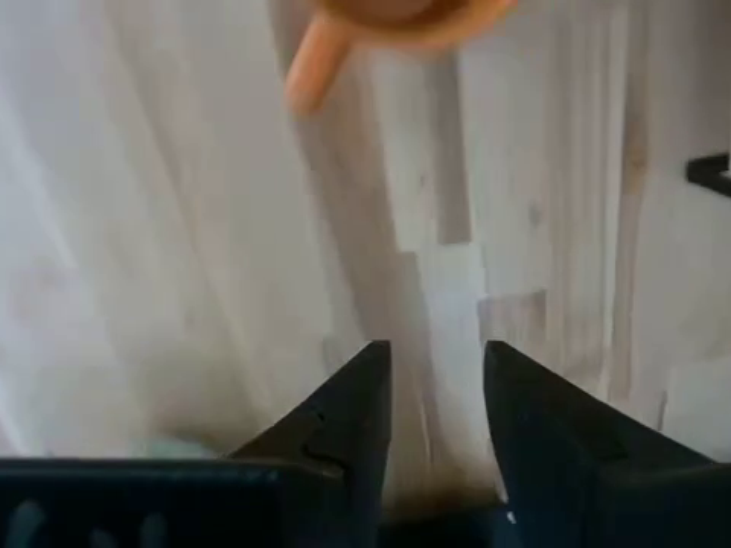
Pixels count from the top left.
**From the tips of the fingers, how far forward along the approach axis is the orange mug? Tell me briefly.**
The orange mug: 8.2cm.

